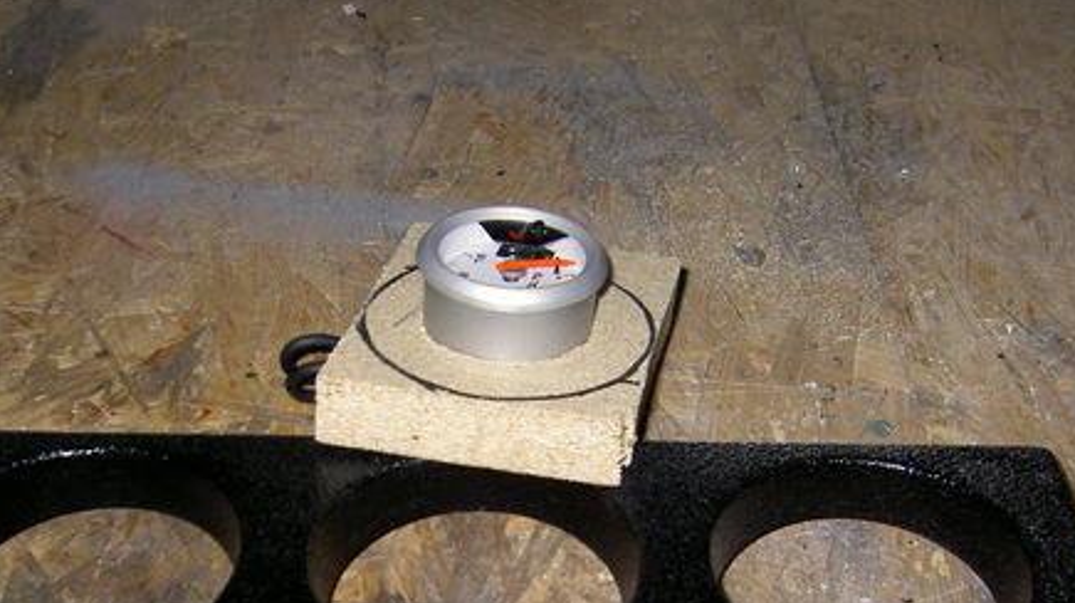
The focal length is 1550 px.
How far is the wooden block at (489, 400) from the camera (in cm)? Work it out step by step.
Edge pixels: (339, 336), (652, 383)
True size ~ 10.4 cm
Size in the image = sqrt((652 - 339)**2 + (383 - 336)**2) = 317 px
Depth = focal length * true size / size in the image = 1550 * 10.4 / 317 = 50.9 cm
